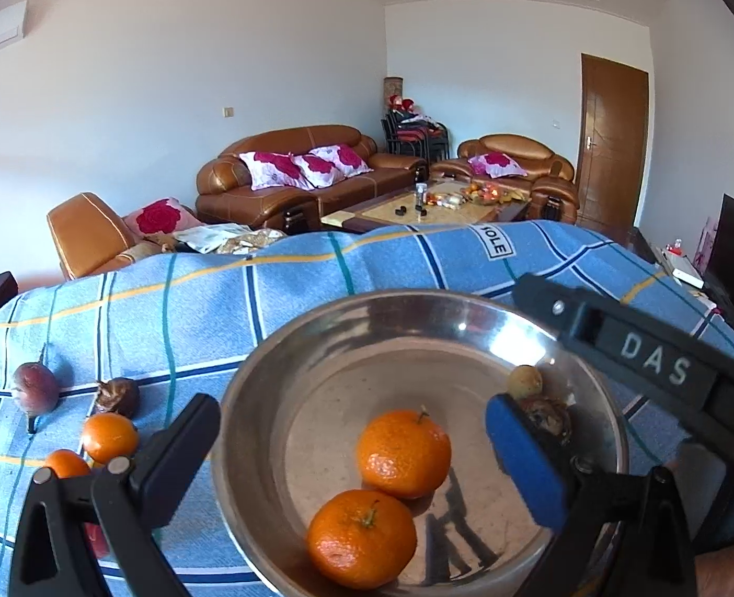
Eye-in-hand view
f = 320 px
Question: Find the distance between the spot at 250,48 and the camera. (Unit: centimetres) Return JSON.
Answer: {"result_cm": 208.4}

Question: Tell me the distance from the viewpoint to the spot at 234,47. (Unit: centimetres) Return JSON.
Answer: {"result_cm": 197.4}

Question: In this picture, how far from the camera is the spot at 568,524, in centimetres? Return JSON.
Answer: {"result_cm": 4.4}

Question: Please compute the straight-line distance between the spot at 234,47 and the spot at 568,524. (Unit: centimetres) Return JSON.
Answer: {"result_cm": 317.8}

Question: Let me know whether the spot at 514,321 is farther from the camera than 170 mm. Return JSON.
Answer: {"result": true}

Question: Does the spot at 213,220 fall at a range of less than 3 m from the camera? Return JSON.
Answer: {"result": true}

